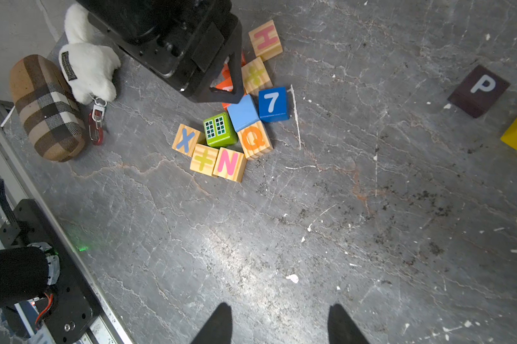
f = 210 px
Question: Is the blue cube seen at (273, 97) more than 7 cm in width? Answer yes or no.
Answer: no

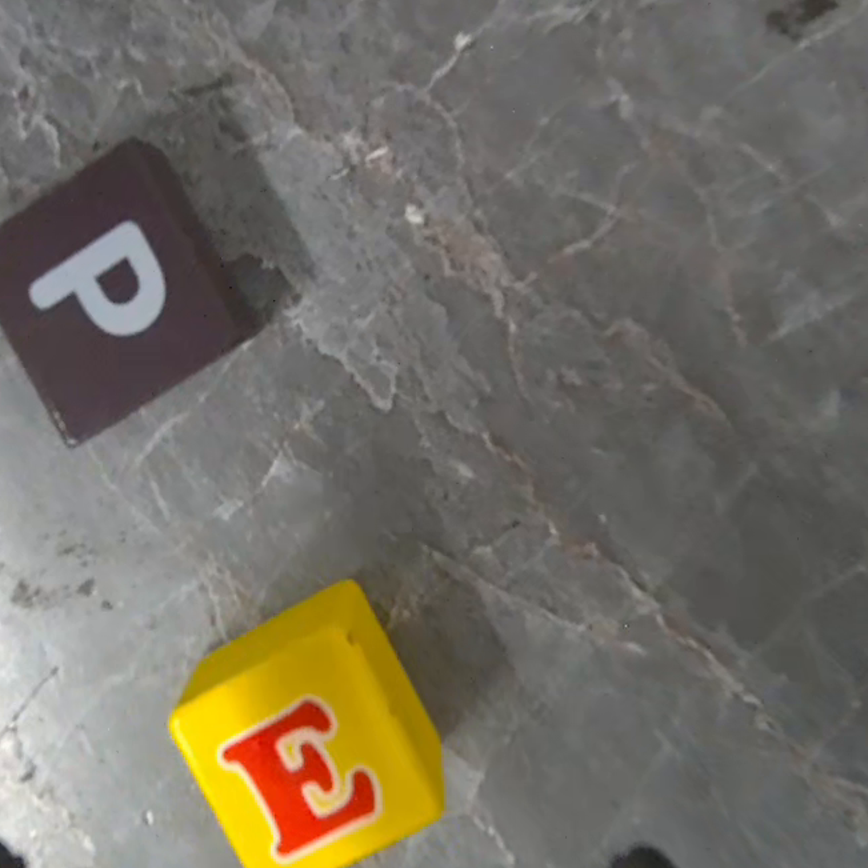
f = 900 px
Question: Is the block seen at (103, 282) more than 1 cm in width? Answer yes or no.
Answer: yes

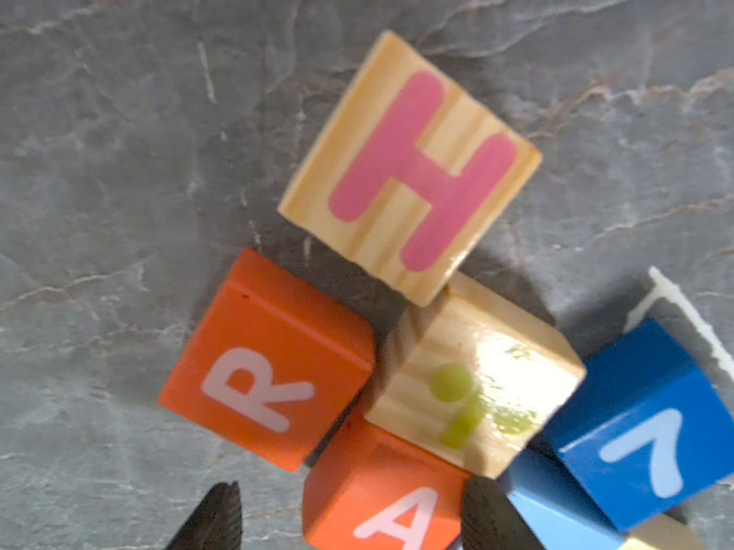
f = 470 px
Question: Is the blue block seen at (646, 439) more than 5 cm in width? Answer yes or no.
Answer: no

